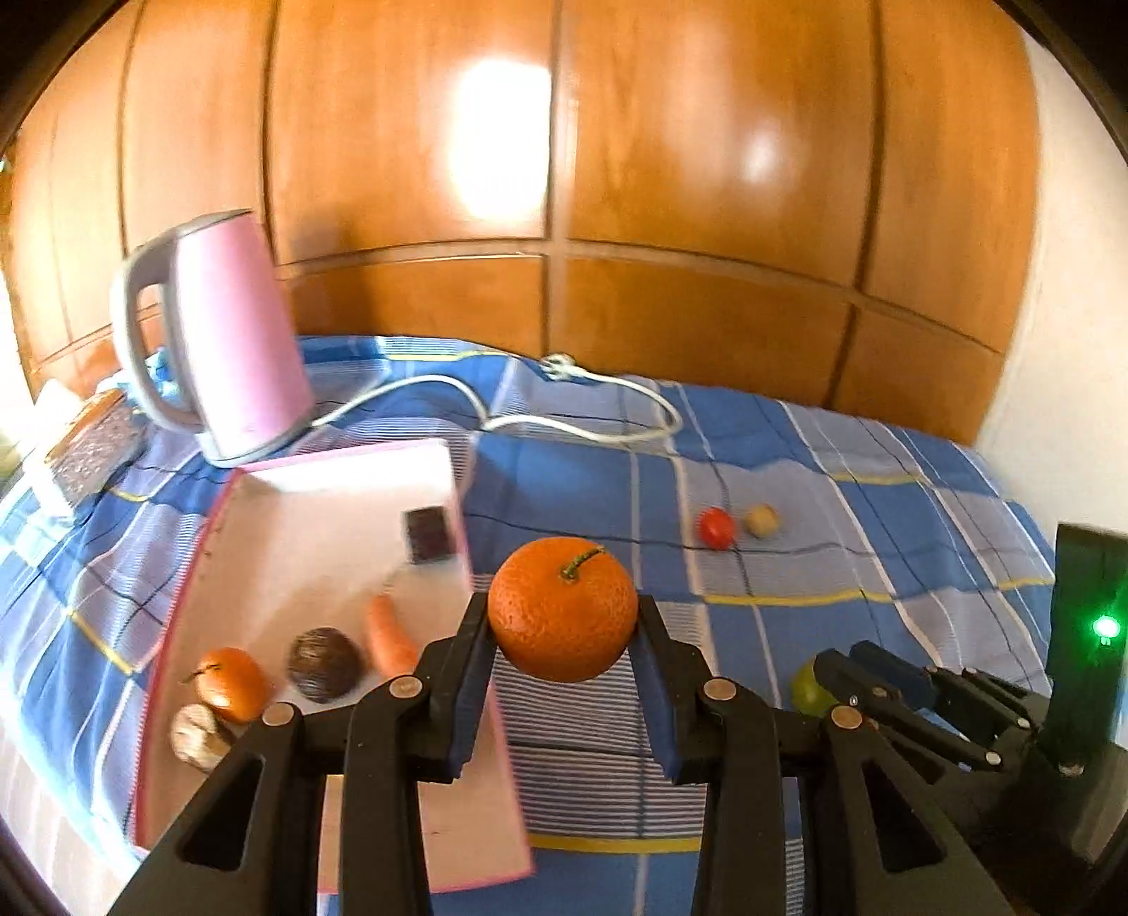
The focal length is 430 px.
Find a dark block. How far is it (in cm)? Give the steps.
Pixel: (428, 534)
Edges: (423, 507), (434, 563)
Span in the image = √((434 - 423)² + (563 - 507)²) = 57 px
True span ≈ 3.4 cm
Depth = focal length × true span / span in the image = 430 × 3.4 / 57 = 25.6 cm
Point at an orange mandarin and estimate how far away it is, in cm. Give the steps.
Pixel: (562, 608)
Edges: (487, 610), (639, 610)
Span in the image = 639 - 487 = 152 px
True span ≈ 3.7 cm
Depth = focal length × true span / span in the image = 430 × 3.7 / 152 = 10.5 cm
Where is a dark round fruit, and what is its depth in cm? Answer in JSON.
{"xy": [323, 664], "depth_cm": 17.3}
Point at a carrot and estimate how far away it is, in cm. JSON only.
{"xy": [390, 635], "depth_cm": 19.5}
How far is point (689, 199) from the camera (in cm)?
37.6
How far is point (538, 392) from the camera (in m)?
0.459
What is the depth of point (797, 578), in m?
0.268
